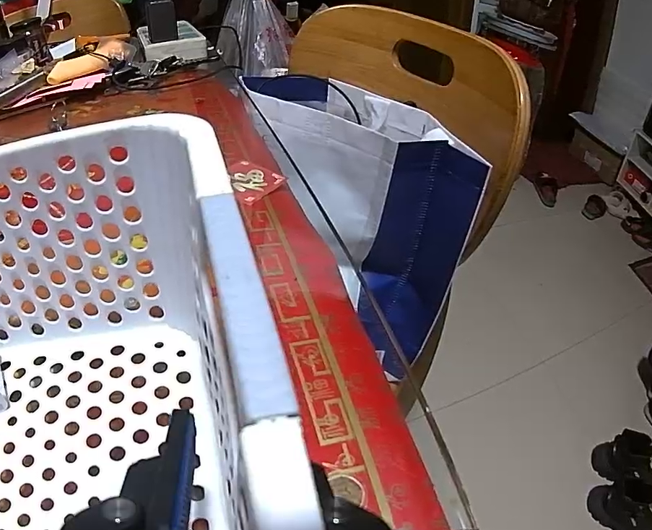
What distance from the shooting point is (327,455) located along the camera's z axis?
22.1 centimetres

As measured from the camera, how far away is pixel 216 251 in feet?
0.391

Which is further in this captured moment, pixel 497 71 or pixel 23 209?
pixel 497 71

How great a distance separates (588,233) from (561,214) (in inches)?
6.58

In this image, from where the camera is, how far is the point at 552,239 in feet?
5.965

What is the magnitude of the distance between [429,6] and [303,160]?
1770mm

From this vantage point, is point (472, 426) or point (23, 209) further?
point (472, 426)

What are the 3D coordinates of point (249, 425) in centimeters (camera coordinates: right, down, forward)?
(-1.5, 3.2, 8.3)

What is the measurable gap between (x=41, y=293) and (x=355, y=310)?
0.648 ft

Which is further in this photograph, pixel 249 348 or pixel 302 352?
pixel 302 352

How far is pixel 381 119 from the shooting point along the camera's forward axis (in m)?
0.623

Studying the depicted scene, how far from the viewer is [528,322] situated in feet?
4.760

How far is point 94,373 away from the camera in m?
0.217

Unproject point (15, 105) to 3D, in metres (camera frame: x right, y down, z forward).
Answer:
(-0.444, -0.256, 0.514)

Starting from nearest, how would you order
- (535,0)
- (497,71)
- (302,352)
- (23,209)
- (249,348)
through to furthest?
(249,348) → (23,209) → (302,352) → (497,71) → (535,0)

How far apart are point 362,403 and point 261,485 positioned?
0.179 m

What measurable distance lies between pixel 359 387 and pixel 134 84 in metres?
0.549

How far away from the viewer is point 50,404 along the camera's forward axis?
19.9cm

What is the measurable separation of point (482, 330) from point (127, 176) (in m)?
1.375

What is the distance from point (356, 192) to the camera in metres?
0.552

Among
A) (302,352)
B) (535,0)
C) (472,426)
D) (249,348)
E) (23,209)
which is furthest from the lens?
(535,0)

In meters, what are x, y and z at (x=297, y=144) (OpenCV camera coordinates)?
(-0.031, -0.150, 0.544)

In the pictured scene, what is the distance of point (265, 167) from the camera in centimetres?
41.8
